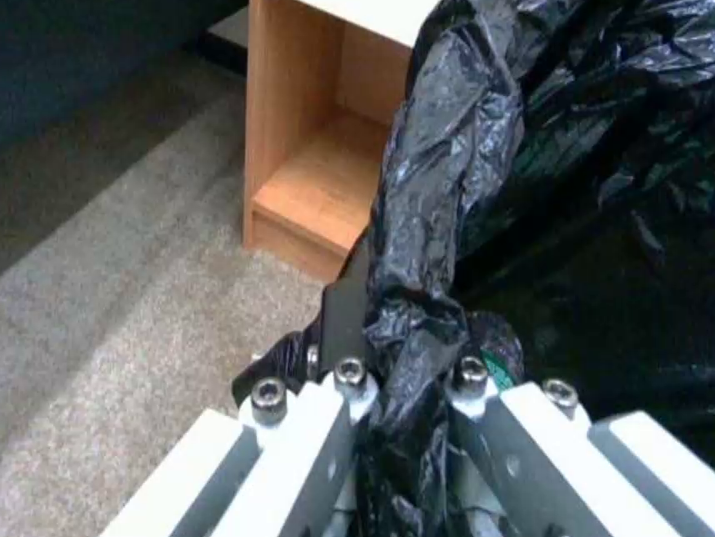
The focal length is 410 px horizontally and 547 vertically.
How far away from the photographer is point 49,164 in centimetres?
62.1

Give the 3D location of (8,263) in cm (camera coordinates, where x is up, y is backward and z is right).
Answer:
(0.5, -49.9, -44.2)

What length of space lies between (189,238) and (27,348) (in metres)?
0.22

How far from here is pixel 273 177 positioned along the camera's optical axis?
593 millimetres

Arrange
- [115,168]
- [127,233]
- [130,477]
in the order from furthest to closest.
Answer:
[115,168]
[127,233]
[130,477]

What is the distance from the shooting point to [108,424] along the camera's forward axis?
1.348 ft

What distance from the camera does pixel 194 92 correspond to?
83.6cm

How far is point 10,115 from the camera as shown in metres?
0.34

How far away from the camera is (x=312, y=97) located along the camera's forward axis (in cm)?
64.7

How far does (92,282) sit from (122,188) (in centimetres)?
15.9

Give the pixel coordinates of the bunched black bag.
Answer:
(447, 194)

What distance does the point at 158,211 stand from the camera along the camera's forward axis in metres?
0.61

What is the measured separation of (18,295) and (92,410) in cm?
16.9

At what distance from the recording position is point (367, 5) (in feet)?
1.30

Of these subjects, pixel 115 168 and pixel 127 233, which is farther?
pixel 115 168

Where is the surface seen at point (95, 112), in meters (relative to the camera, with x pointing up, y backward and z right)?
(0.214, -0.731, -0.481)

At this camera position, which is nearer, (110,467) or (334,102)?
(110,467)

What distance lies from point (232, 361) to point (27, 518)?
0.21 meters
